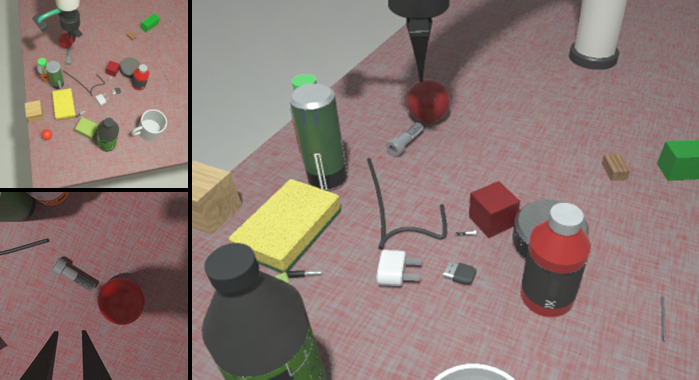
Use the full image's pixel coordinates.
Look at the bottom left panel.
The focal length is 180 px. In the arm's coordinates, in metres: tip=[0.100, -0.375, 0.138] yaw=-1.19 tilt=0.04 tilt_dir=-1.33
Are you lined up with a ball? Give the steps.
Ball: pixel (121, 301)
Where the gripper would land: (70, 288)
Offset right in the image ~ 0.065 m
Offset up in the image ~ 0.004 m
Image right, in the arm's axes = (cos(yaw), sin(yaw)) = (cos(-1.19), sin(-1.19)) = (0.372, -0.928)
Image up, in the arm's axes = (-sin(yaw), cos(yaw)) = (0.928, 0.372)
Move = offset right * image right + offset up * image up = 0.065 * (0.372, -0.928) + 0.004 * (0.928, 0.372) = (0.028, -0.059) m
Goal = tip + move = (0.100, -0.375) + (0.028, -0.059) = (0.128, -0.434) m
Length of the move = sqrt(0.028**2 + (-0.059)**2) = 0.065 m
Lined up (within 0.02 m)? 0.065 >= 0.02, so no
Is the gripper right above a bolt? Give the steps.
Bolt: pixel (71, 274)
Where the gripper would land: (70, 288)
Offset right in the image ~ 0.004 m
Offset up in the image ~ 0.029 m
Image right, in the arm's axes = (cos(yaw), sin(yaw)) = (cos(-1.19), sin(-1.19)) = (0.372, -0.928)
Image up, in the arm's axes = (-sin(yaw), cos(yaw)) = (0.928, 0.372)
Move = offset right * image right + offset up * image up = 0.004 * (0.372, -0.928) + 0.029 * (0.928, 0.372) = (0.028, 0.007) m
Goal = tip + move = (0.100, -0.375) + (0.028, 0.007) = (0.128, -0.368) m
Length of the move = sqrt(0.028**2 + 0.007**2) = 0.029 m
Lined up (within 0.02 m)? 0.029 >= 0.02, so no
